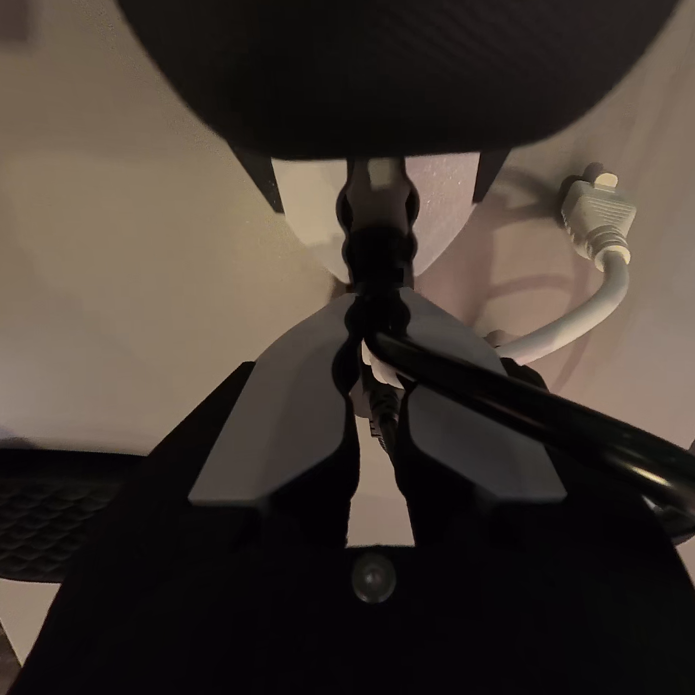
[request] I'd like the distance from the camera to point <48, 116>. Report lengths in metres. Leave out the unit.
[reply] 0.190
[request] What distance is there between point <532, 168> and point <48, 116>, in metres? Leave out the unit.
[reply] 0.253
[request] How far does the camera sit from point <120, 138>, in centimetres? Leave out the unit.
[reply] 19.3
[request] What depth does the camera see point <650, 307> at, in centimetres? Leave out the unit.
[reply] 22.6
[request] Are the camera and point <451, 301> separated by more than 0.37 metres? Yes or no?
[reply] No
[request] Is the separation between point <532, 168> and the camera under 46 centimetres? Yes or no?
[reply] Yes
